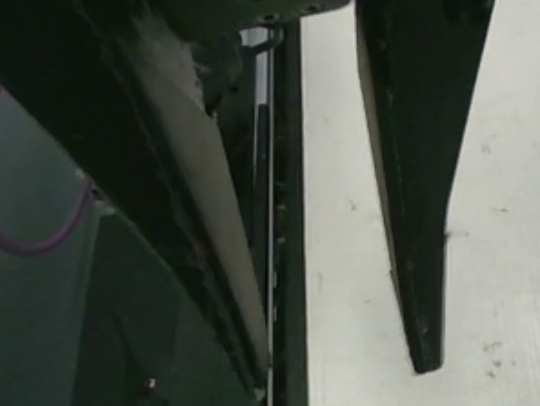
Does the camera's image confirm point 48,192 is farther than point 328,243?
Yes

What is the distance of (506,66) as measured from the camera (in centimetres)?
53.4

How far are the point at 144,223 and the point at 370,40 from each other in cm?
4.4

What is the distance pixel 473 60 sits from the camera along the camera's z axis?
0.320 ft

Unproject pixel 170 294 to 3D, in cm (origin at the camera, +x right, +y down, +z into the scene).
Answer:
(-6.8, 6.2, 51.3)

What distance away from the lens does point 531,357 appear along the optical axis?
423 millimetres

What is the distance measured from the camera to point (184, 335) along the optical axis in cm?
49.5

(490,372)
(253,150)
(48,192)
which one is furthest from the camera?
(48,192)

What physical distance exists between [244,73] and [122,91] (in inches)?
19.92

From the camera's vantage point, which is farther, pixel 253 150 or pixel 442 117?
pixel 253 150

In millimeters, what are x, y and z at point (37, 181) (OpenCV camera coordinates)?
(-188, -19, 605)

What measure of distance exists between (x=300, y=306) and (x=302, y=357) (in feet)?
0.113

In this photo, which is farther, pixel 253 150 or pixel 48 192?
pixel 48 192

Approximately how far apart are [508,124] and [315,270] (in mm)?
176

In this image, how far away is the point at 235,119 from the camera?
1.860ft

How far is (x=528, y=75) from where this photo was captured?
0.524m

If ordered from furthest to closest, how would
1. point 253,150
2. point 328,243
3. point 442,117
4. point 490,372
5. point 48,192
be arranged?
point 48,192
point 253,150
point 328,243
point 490,372
point 442,117

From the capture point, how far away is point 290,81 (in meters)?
0.585

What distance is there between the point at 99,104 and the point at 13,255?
50.6 centimetres

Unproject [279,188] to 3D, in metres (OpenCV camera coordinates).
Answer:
(0.008, -0.012, 0.534)

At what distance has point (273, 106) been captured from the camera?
574 millimetres

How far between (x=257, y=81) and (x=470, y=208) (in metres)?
0.211

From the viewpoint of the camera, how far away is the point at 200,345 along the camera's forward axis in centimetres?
48.9
